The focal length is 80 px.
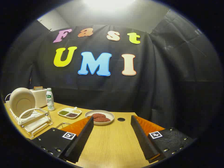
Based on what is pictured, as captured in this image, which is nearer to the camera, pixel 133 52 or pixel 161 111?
pixel 161 111

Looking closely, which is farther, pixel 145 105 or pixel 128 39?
pixel 128 39

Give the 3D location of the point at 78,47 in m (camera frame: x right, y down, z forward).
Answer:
(-0.423, -0.526, 0.784)

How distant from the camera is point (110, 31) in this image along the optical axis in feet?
2.882

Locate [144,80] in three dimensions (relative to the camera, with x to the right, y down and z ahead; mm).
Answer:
(377, -51, 831)

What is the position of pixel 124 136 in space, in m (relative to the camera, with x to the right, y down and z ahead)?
(0.051, 0.259, 0.253)

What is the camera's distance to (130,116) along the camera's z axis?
475 millimetres

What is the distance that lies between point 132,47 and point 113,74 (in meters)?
0.520

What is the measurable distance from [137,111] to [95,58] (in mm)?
838

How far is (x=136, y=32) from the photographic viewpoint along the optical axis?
936 mm

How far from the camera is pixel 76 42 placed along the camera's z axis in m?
0.790

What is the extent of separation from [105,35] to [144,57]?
0.624m

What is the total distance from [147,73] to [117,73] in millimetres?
370

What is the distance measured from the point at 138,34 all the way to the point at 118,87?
1.025 m

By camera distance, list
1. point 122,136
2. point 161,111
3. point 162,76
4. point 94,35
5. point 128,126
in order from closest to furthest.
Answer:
point 122,136 → point 128,126 → point 161,111 → point 162,76 → point 94,35

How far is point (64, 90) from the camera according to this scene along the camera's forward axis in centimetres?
70.3

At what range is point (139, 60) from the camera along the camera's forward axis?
33.86 inches

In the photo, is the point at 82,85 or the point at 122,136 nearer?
the point at 122,136

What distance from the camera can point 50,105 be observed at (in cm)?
41.3

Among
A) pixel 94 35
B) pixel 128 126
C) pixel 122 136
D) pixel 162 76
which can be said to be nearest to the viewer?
pixel 122 136

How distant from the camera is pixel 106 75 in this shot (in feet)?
2.606

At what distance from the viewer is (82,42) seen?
31.56 inches

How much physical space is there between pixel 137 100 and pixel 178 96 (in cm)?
45.0
